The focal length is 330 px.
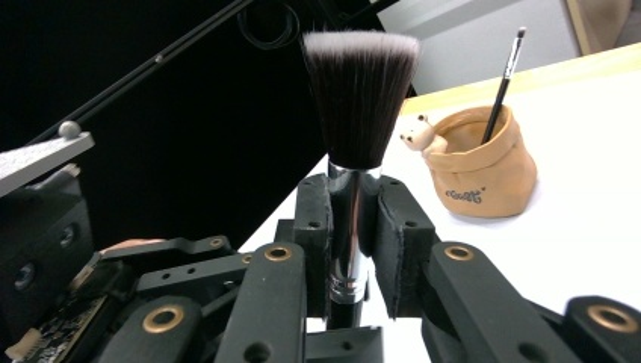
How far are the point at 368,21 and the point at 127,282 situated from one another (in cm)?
159.0

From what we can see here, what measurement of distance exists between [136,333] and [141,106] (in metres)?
1.144

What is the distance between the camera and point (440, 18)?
1.394 m

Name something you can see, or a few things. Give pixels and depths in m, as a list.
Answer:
- black-bristled makeup brush (356,114): 0.076 m

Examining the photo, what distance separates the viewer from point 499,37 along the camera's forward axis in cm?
132.5

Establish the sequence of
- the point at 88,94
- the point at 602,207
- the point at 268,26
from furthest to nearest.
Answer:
the point at 268,26 > the point at 88,94 > the point at 602,207

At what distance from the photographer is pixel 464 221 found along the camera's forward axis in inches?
11.91

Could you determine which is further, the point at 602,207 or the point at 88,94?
the point at 88,94

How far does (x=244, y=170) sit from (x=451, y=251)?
1.204m

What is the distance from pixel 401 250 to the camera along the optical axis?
0.077 m

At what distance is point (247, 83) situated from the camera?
4.016 ft

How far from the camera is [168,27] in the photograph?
106.9cm

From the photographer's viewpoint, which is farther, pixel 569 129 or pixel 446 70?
pixel 446 70

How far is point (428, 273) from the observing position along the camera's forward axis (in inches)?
2.93

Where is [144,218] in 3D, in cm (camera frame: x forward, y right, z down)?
(105.1, -56.4, 12.2)

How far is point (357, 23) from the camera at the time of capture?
4.851 feet

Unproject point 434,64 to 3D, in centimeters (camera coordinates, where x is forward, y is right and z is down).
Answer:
(154.6, 54.1, -55.0)

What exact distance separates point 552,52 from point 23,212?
161.7cm
